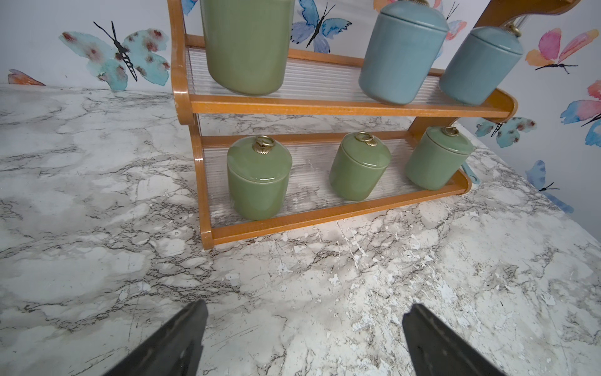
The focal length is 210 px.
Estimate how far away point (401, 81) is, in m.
0.230
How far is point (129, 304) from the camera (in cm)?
20.7
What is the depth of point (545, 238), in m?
0.420
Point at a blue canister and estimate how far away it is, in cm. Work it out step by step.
Position in the image: (410, 32)
Edges: (371, 35), (431, 64)
Apparent size = sqrt((431 - 371)^2 + (64 - 35)^2) = 67 px
Actual size: about 7.1 cm
Depth = focal length * actual size / apparent size = 210 * 7.1 / 67 = 22.3 cm
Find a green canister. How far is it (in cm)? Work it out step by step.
Position in the image: (259, 159)
Edges: (257, 135), (263, 219)
Apparent size = sqrt((263 - 257)^2 + (219 - 135)^2) = 84 px
Actual size: about 9.6 cm
Depth = focal length * actual size / apparent size = 210 * 9.6 / 84 = 24.0 cm
